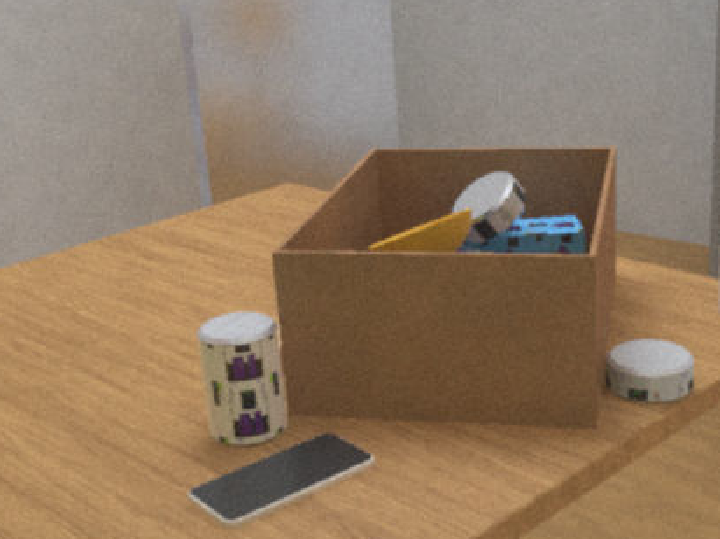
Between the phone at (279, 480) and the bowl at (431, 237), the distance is 12.1in.
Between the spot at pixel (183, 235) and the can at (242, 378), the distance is 28.2in.
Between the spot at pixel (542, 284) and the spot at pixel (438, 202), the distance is 17.0in.
